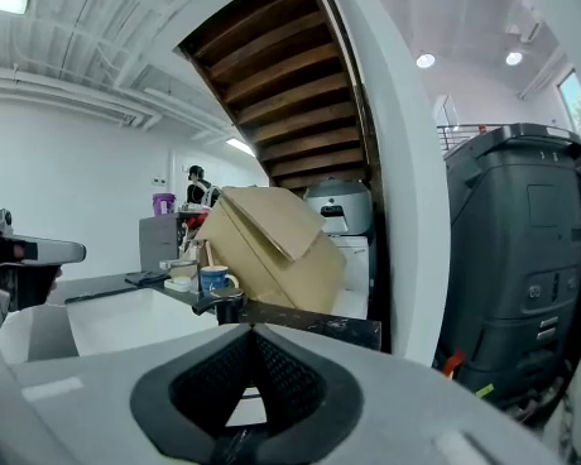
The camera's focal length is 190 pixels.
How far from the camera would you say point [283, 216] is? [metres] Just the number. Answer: 0.57
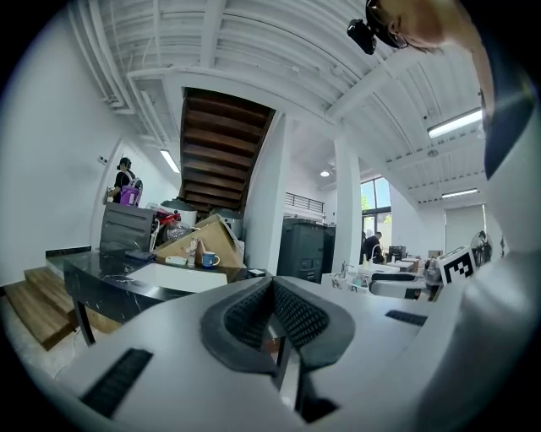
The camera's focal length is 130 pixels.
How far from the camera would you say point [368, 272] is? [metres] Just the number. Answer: 1.16
